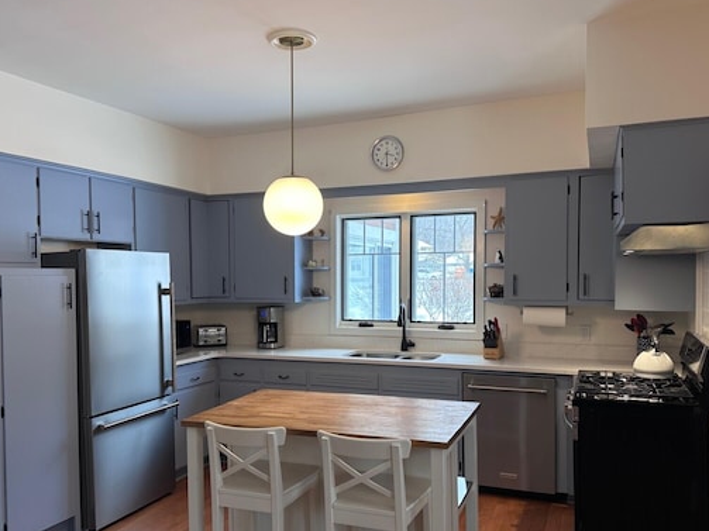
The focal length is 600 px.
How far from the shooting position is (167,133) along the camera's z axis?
15.4ft

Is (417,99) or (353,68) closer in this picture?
(353,68)

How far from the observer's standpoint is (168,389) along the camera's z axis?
4.04 meters

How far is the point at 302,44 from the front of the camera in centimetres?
309

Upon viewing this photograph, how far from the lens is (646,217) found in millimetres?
2841

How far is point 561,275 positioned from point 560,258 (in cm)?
11

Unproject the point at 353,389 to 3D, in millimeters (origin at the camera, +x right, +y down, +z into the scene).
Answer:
(-11, 907, 4329)

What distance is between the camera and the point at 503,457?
12.8 feet

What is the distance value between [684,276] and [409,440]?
2344 millimetres

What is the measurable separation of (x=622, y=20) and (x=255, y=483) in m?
2.69

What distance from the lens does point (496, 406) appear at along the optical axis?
154 inches

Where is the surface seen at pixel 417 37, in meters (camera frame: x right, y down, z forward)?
(0.31, -1.13, 3.05)

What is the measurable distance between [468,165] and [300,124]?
138cm

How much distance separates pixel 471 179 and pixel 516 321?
3.59ft

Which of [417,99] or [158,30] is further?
[417,99]

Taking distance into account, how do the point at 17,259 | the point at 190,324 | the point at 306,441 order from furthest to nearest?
the point at 190,324 > the point at 17,259 > the point at 306,441

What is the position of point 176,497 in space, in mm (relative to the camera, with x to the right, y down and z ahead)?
(-1207, 1581, 3966)

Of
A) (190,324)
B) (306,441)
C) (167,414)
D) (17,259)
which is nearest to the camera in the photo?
(306,441)

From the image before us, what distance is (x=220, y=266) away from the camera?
5054 mm

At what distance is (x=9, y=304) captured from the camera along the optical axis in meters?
3.03

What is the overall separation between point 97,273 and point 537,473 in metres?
2.99

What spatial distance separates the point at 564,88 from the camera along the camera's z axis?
3964 millimetres

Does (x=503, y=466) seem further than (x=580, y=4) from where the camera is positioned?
Yes
